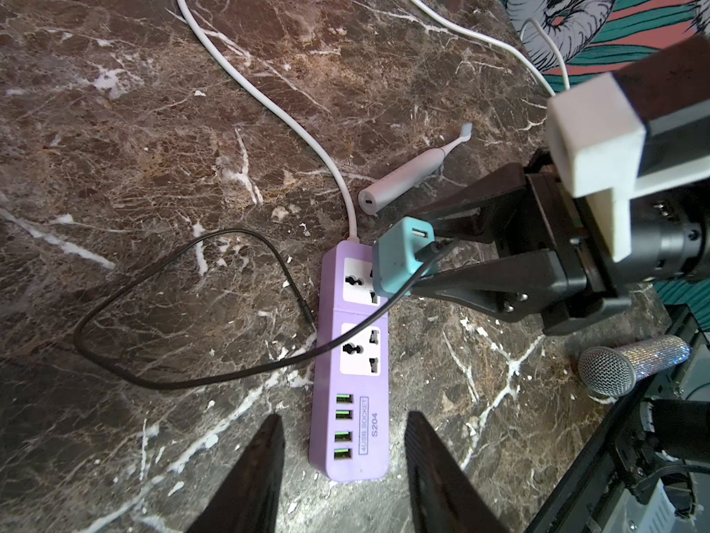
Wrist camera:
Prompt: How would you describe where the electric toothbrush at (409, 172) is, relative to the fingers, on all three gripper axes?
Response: right 0.070 metres, up 0.021 metres and forward 0.259 metres

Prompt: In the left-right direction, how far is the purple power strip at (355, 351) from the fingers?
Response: right 0.009 metres

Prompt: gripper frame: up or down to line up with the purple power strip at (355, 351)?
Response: down

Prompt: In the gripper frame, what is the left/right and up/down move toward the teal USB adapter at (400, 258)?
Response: right 0.036 metres and up 0.002 metres

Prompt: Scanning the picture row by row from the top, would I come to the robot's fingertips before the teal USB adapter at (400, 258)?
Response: no

